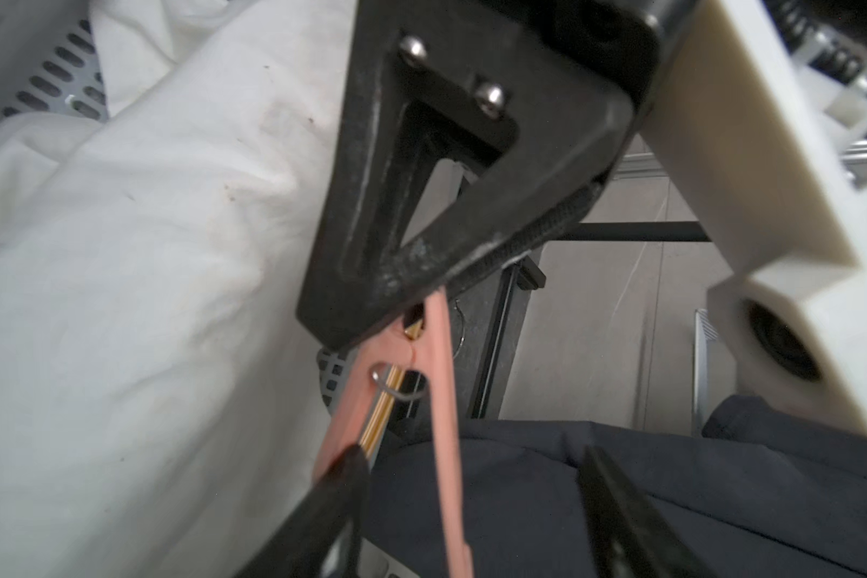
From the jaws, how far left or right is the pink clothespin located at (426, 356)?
Left 13 millimeters.

